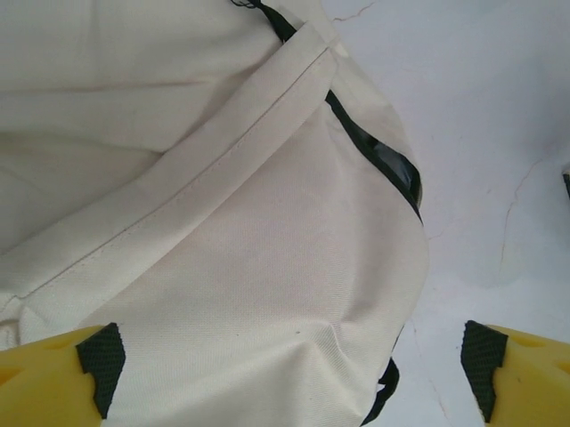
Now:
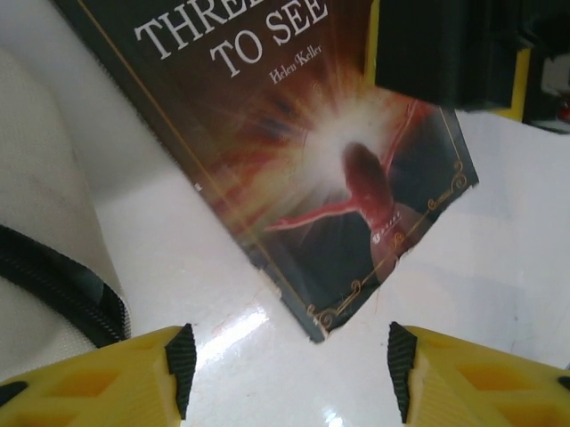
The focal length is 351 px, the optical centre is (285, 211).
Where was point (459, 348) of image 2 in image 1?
on the gripper
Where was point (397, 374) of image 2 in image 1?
on the gripper
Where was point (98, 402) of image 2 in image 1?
on the gripper
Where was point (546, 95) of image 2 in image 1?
out of view
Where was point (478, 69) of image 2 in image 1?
out of view
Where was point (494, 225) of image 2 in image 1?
out of view
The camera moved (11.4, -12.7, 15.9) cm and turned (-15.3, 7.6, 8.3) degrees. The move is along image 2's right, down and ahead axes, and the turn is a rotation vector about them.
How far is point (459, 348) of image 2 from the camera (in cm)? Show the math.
Same point in image 1: it moves with the camera, so can't triangulate
Depth: about 7.5 cm
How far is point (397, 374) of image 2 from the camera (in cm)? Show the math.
Same point in image 1: it moves with the camera, so can't triangulate
Depth: about 8.7 cm
